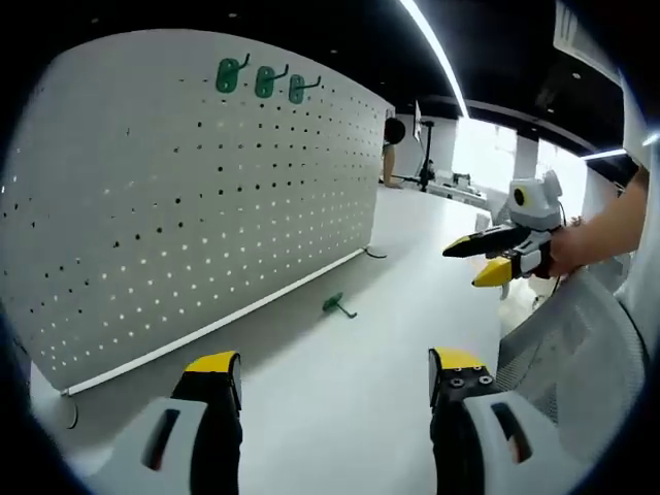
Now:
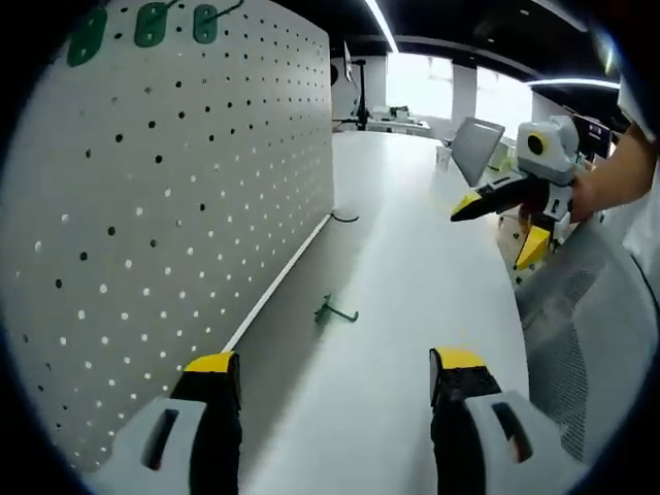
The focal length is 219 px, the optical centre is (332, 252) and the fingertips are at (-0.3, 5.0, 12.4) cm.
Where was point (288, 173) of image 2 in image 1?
[328, 206]
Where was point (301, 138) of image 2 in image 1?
[349, 181]
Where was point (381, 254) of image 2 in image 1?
[393, 283]
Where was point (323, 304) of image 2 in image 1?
[334, 299]
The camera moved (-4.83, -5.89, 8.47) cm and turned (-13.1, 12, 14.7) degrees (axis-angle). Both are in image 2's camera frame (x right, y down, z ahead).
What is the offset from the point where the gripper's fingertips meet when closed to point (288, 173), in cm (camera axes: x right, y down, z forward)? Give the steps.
Same point in image 1: (328, 206)
Lens distortion: too large to triangulate
Depth by eye: about 26.4 cm
Right of the camera: about -5.7 cm
Down from the camera: about -10.1 cm
From the fingertips = (right, down, depth) - fingertips = (-5.7, -10.1, 26.4) - (-0.3, 5.0, 12.4) = (-5.4, -15.1, 14.0) cm
Between the fingers? no
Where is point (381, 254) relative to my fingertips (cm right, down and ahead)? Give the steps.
Same point in image 1: (393, 283)
Lens distortion: too large to triangulate
Depth by eye: about 34.2 cm
Right of the camera = (x - centre x) * depth / focal length = (381 - 332) * 34.2 / 219 = 7.7 cm
Down from the camera = (y - centre y) * depth / focal length = (254 - 252) * 34.2 / 219 = 0.3 cm
From the fingertips = (right, down, depth) - fingertips = (7.7, 0.3, 34.2) - (-0.3, 5.0, 12.4) = (8.0, -4.7, 21.8) cm
Between the fingers? no
